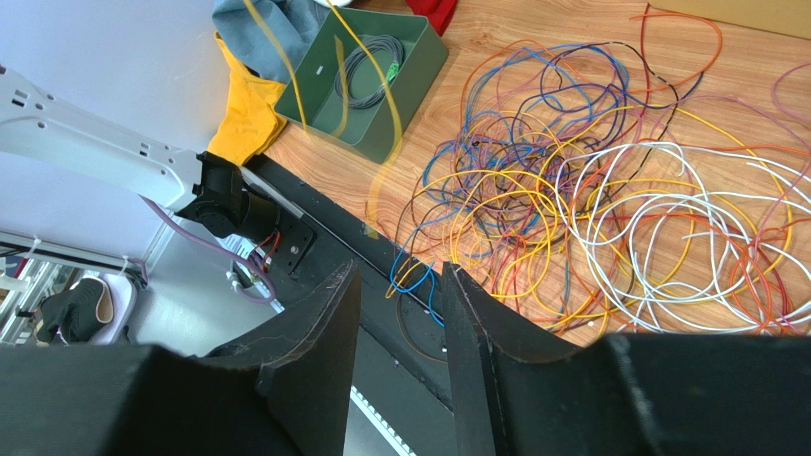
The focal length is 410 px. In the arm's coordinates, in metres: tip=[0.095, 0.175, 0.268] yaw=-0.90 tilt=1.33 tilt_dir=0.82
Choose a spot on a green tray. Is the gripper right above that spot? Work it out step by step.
Green tray: at (367, 137)
Where the gripper would land: (560, 345)
Gap right in the image ≈ -0.173 m
Gap up in the image ≈ 0.248 m
Image right, in the arm's axes = (cos(yaw), sin(yaw)) = (cos(-0.90), sin(-0.90)) = (0.622, -0.783)
Image up, in the arm's axes = (-sin(yaw), cos(yaw)) = (0.783, 0.622)
Move = gap right × image right + gap up × image up = -0.173 × (0.622, -0.783) + 0.248 × (0.783, 0.622) = (0.087, 0.290) m
Target = tip + move = (0.095, 0.175) + (0.087, 0.290) = (0.182, 0.465) m
Distance to move = √(0.087² + 0.290²) = 0.303 m
Lined up (within 0.02 m)? 0.303 ≥ 0.02, so no
